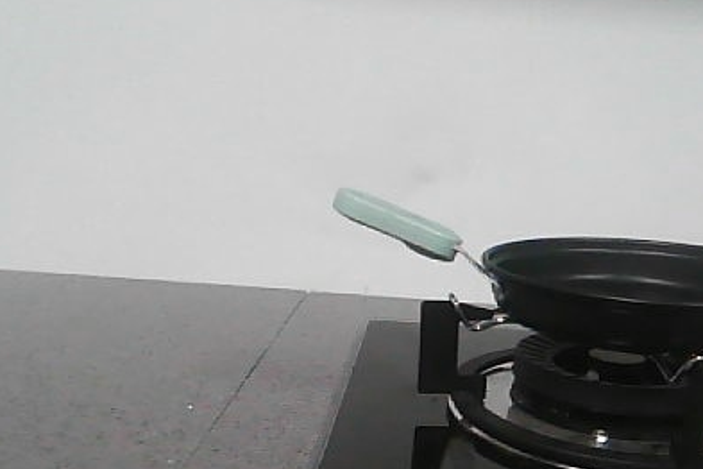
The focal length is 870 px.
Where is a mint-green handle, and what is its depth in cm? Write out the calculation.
Pixel: (423, 235)
Opposite edges: (336, 193), (457, 252)
Apparent span = √((457 − 336)² + (252 − 193)²) = 135 px
Real span ≈ 5.9 cm
Distance = focal length × real span / apparent span = 870 × 5.9 / 135 = 38.0 cm
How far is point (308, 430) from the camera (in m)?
0.446
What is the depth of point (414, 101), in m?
0.699
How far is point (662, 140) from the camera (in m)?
0.706
